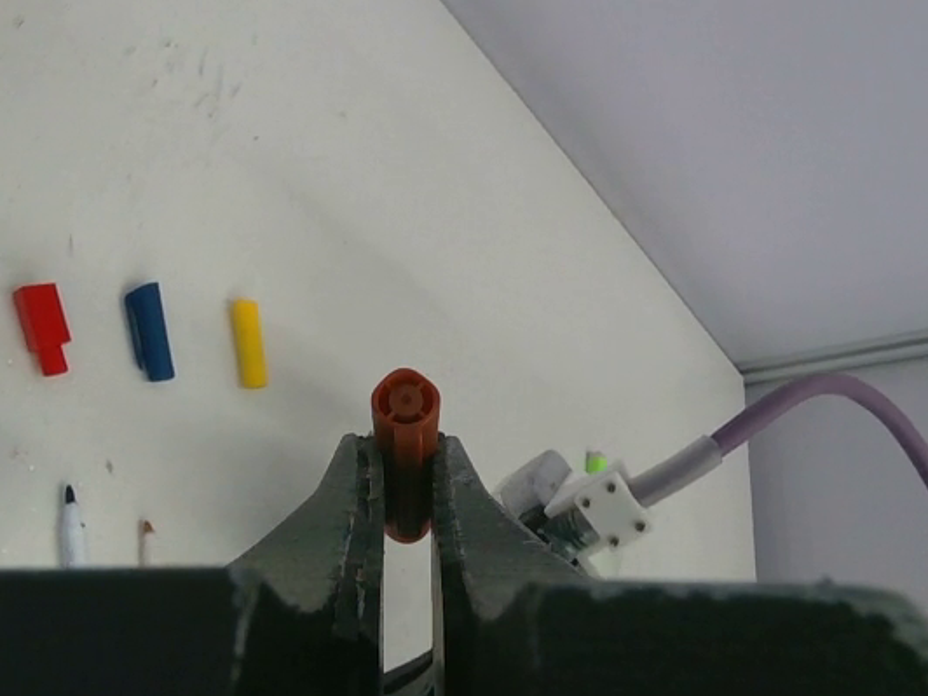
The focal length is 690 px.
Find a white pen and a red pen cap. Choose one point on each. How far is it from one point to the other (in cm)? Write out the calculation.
White pen: pixel (72, 529), depth ≈ 25.0 cm
Red pen cap: pixel (46, 328), depth ≈ 25.2 cm
Gap in the image plane ≈ 7.5 cm
Depth gap = 25.2 - 25.0 = 0.2 cm
Straight-line distance = sqrt(gap in the image plane^2 + depth gap^2) = sqrt(7.5^2 + 0.2^2) = 7.5 cm
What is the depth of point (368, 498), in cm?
10.7
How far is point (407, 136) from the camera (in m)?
0.466
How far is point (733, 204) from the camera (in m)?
0.713
